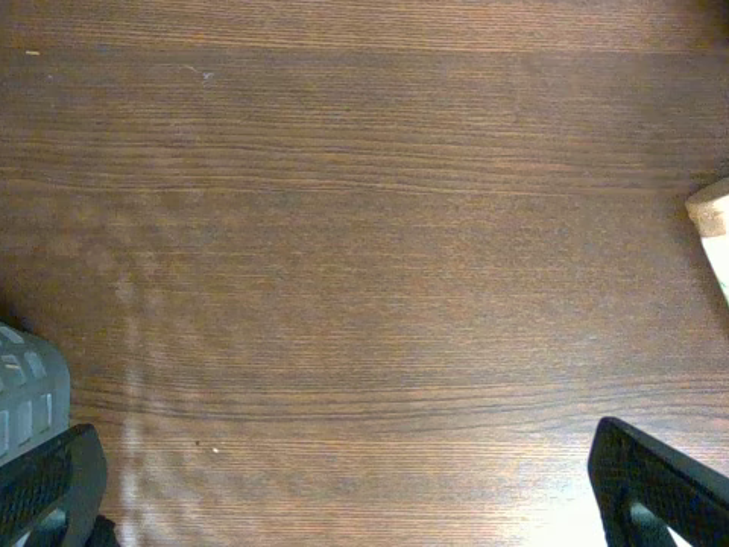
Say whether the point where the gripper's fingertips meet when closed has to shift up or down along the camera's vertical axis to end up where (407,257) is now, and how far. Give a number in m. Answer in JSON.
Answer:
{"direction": "up", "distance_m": 0.045}

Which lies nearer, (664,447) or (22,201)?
(664,447)

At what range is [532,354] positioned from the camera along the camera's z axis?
357 mm

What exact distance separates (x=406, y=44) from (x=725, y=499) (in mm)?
355

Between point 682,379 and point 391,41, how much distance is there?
32.4 cm

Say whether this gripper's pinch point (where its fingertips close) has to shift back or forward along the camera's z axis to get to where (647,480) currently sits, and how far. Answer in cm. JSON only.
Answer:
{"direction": "back", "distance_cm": 1.9}

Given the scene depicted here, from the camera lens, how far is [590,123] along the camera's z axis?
364 millimetres

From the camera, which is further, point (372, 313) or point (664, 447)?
point (372, 313)

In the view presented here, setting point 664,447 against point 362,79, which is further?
point 362,79

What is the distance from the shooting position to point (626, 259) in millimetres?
361

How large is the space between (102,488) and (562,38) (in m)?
0.397

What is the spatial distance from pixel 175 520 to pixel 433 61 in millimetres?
379

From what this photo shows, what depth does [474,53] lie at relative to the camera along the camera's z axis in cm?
36.2

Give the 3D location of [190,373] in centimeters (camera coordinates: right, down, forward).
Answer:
(-12.4, 7.1, 34.7)

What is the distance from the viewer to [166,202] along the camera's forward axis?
351mm

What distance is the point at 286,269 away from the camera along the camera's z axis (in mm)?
352

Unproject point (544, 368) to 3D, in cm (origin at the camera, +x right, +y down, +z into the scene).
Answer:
(12.9, 6.8, 35.7)

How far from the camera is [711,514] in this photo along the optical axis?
0.212 ft

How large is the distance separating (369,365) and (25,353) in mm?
220

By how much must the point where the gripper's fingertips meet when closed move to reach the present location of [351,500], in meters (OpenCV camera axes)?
(-0.006, 0.128, 0.254)

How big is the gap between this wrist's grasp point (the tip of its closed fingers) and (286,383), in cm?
26.4

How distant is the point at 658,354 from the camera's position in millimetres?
360

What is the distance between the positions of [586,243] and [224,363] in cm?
27.5

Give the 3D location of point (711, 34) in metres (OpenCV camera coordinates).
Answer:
(0.257, -0.177, 0.369)

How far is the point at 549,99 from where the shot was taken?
0.363m
